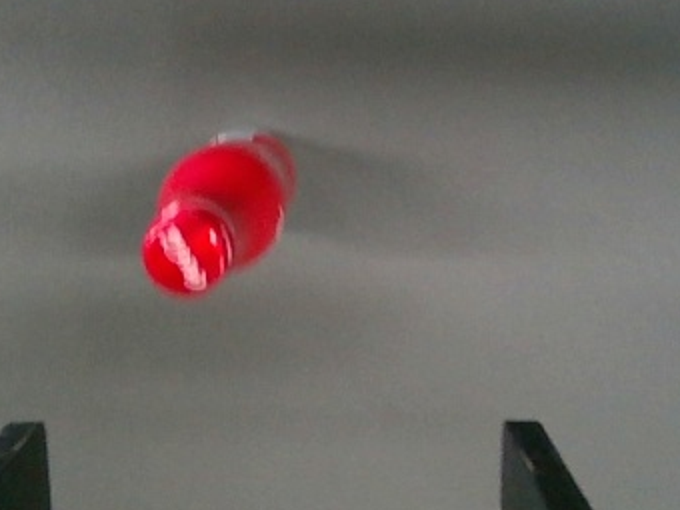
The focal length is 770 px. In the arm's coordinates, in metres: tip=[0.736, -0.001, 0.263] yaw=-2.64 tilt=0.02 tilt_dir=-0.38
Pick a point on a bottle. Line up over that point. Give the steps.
Bottle: pixel (223, 201)
Spot straight below the gripper: (307, 213)
Gap right in the picture ≈ -0.025 m
Gap up in the picture ≈ 0.029 m
Picture right, in the arm's axes = (cos(yaw), sin(yaw)) = (cos(-2.64), sin(-2.64)) = (-0.877, -0.481)
Picture up, in the arm's axes = (-sin(yaw), cos(yaw)) = (0.481, -0.877)
Move = gap right * picture right + gap up * picture up = -0.025 * (-0.877, -0.481) + 0.029 * (0.481, -0.877) = (0.036, -0.013) m
New position = tip + move = (0.736, -0.001) + (0.036, -0.013) = (0.772, -0.014) m
Length of the move = sqrt(0.036^2 + (-0.013)^2) = 0.038 m
Lined up to begin with (within 0.02 m)? 0.038 >= 0.02, so no
